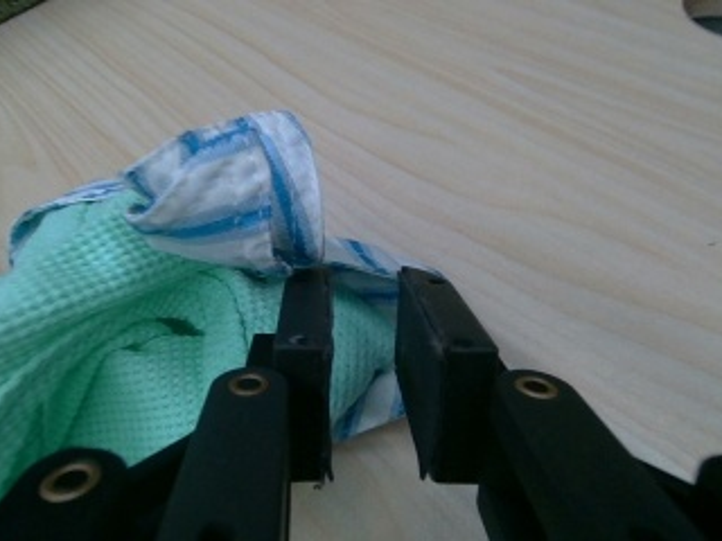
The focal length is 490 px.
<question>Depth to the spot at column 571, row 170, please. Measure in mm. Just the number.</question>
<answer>181</answer>
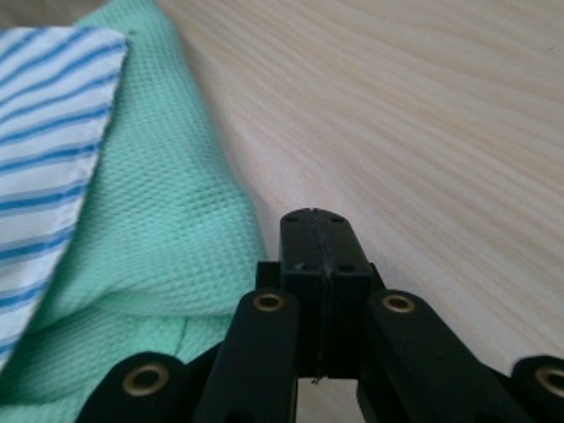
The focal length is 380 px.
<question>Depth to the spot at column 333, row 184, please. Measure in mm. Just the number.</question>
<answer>148</answer>
